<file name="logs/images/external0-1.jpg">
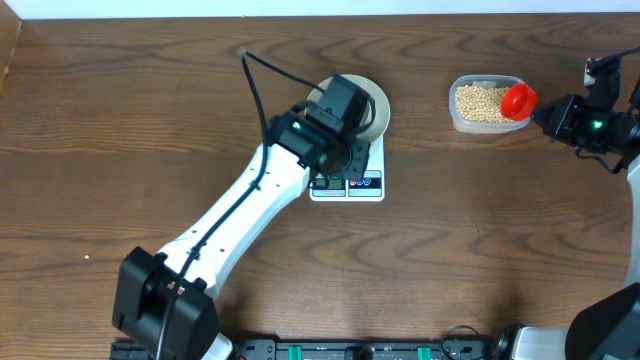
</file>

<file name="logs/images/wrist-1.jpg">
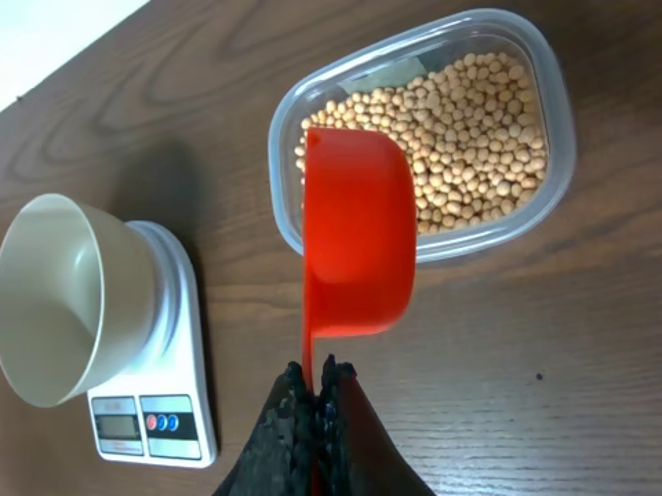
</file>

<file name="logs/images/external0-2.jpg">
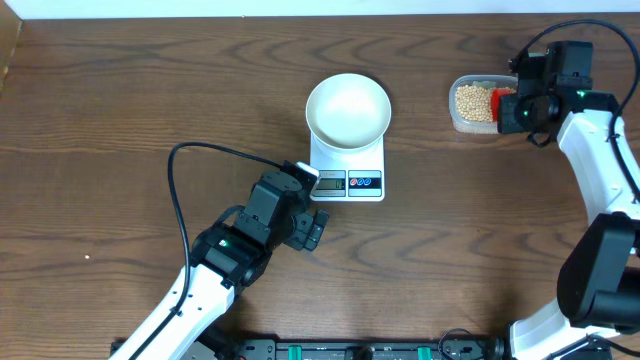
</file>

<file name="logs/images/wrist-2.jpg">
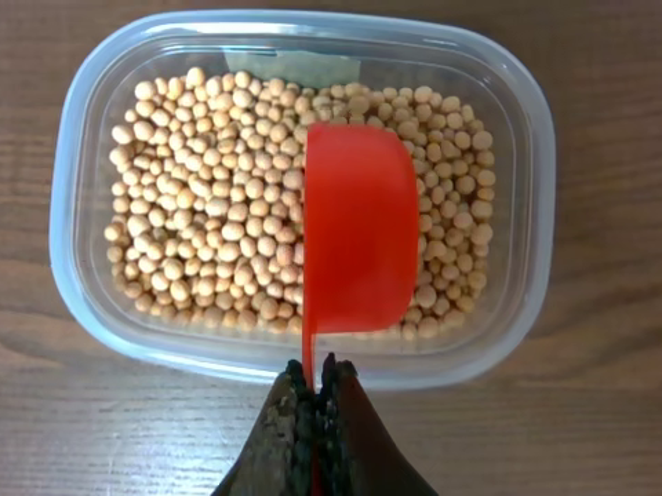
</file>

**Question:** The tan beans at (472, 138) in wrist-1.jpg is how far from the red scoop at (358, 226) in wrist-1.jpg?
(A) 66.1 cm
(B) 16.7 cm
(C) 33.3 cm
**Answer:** B

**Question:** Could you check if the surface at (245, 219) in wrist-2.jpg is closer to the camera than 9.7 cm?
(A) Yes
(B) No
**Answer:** B

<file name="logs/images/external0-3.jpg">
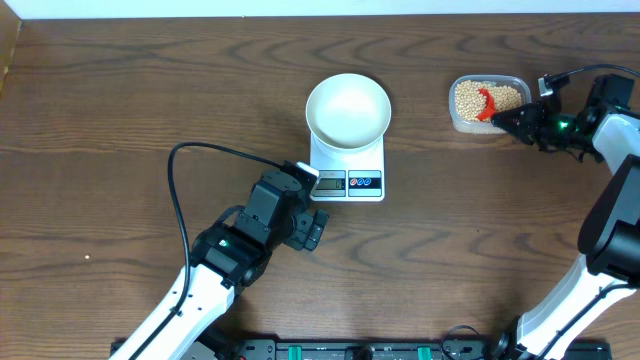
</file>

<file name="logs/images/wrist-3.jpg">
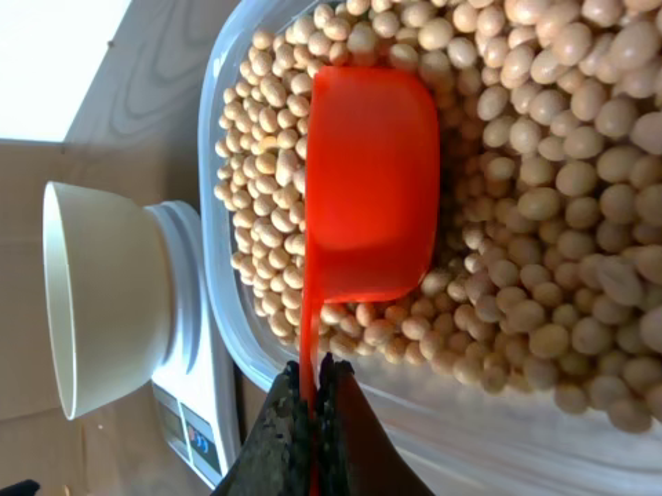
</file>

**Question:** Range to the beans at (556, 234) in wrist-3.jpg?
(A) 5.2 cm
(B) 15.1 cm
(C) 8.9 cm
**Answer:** C

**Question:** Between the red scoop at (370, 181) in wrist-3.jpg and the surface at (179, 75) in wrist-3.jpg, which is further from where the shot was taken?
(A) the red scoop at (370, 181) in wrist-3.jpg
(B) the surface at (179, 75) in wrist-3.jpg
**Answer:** B

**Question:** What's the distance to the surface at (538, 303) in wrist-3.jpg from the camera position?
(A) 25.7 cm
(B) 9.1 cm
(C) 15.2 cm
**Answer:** B

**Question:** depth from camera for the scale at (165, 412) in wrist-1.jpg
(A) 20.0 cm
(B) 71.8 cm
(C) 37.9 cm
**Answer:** C

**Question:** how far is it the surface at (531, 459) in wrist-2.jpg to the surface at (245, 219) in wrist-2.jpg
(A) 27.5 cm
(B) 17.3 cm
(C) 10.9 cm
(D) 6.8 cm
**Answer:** B

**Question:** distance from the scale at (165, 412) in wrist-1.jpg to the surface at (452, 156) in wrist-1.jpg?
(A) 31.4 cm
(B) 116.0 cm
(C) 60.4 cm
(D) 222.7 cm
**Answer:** A

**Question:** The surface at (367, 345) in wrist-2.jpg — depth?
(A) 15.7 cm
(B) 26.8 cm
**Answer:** A

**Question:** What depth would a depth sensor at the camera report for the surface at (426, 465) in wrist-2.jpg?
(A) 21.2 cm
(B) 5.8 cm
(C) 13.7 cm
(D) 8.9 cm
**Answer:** A

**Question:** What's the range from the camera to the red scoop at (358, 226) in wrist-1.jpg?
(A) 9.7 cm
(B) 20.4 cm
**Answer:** A

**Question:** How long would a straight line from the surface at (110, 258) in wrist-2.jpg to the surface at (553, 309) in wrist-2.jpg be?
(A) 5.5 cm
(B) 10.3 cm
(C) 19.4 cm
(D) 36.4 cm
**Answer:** C

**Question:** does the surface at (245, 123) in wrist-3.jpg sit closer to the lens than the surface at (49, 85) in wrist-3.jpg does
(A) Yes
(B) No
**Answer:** A

